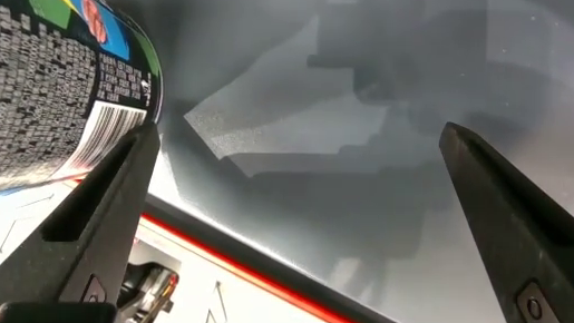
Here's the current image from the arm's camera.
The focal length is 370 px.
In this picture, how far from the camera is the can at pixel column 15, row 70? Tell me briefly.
Roughly 7.2 cm from the viewpoint.
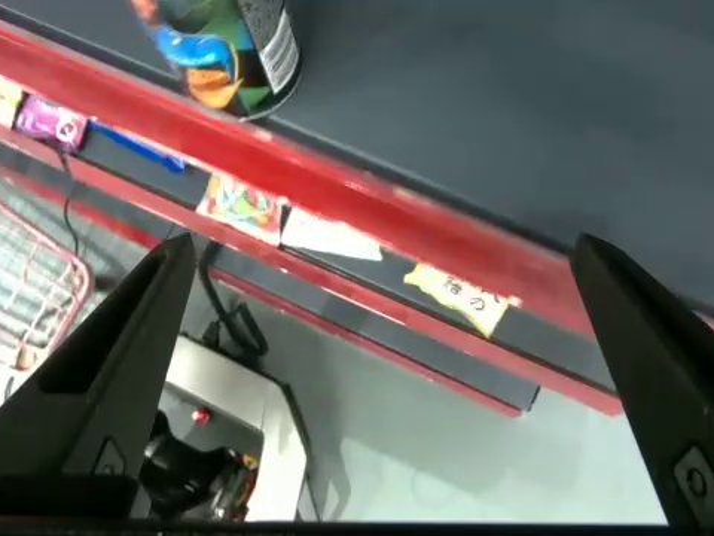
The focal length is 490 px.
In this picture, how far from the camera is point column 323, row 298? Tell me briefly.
Roughly 106.2 cm from the viewpoint.
